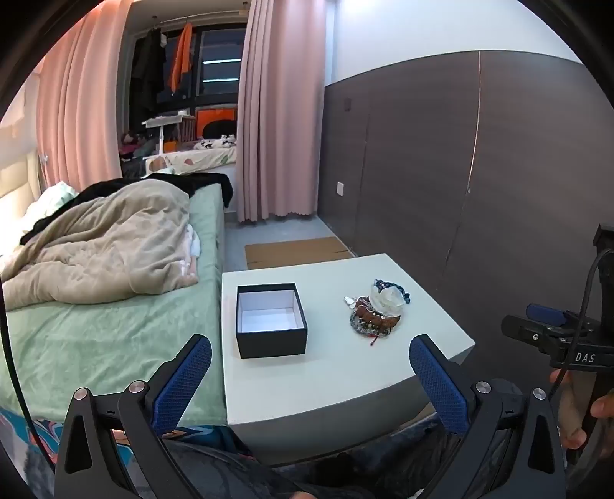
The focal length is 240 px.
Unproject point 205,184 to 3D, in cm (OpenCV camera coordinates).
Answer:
(-63.7, -50.5, 128.9)

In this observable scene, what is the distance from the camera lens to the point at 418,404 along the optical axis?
445 millimetres

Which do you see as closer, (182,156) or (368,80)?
(368,80)

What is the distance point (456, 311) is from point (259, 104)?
1.761 m

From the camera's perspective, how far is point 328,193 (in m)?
1.855

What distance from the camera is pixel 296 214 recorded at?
7.100ft

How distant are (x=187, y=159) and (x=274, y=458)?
1.952 meters

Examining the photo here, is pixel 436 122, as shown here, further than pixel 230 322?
Yes

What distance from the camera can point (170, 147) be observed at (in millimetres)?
1642

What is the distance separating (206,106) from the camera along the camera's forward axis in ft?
6.752

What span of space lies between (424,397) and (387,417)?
10.0 cm

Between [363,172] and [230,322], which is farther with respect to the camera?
[363,172]

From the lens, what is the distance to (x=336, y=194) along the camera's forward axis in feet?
5.595

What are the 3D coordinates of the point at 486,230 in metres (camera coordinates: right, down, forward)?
(0.587, -0.118, 0.614)

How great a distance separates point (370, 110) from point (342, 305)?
3.919 feet

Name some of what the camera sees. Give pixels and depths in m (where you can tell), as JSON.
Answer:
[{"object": "white table", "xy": [338, 369], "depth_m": 0.337}, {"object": "green sheet", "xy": [96, 338]}, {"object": "dark panelled wall", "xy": [461, 173], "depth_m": 0.672}, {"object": "open black box", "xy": [271, 319], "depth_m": 0.422}]

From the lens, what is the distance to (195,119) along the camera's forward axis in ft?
6.413

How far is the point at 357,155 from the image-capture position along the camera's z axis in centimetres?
133.3
